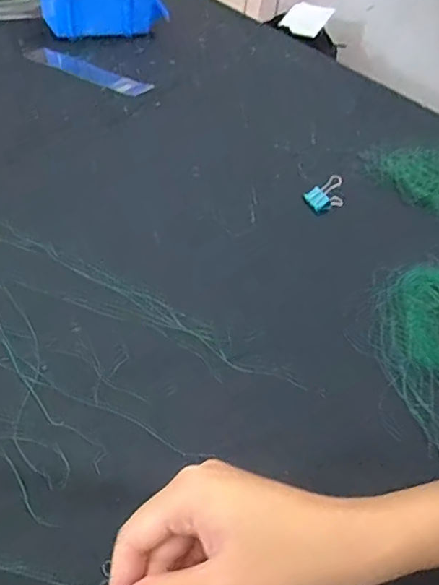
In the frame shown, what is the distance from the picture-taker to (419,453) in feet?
1.118

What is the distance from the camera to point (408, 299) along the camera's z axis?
0.430m

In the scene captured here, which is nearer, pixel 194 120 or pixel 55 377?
pixel 55 377

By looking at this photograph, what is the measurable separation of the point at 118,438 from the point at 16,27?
0.708m

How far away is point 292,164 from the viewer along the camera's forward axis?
58.5 centimetres

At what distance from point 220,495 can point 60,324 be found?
201 millimetres

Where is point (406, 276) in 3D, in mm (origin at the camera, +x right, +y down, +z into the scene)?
(154, -12, 457)

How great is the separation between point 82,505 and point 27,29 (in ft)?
2.427

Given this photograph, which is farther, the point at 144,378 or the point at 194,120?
the point at 194,120

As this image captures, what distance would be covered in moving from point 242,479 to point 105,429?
11.5 cm

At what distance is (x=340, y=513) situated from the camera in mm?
229

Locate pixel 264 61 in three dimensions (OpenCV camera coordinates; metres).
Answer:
(0.060, -0.313, 0.761)

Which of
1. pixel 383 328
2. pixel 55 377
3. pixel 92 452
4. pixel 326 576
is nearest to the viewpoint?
pixel 326 576

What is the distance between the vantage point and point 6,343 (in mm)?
362

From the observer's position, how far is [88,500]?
28.3 cm

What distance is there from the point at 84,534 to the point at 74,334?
145mm

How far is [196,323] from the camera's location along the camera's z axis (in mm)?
396

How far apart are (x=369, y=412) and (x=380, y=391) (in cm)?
2.0

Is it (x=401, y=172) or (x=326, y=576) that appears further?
(x=401, y=172)

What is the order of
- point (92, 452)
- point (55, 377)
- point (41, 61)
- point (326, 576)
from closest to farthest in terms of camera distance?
point (326, 576) < point (92, 452) < point (55, 377) < point (41, 61)

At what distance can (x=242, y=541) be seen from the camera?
0.218 meters

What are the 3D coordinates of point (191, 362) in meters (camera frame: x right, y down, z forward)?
(-0.020, 0.049, 0.370)

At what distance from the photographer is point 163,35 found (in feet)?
2.708
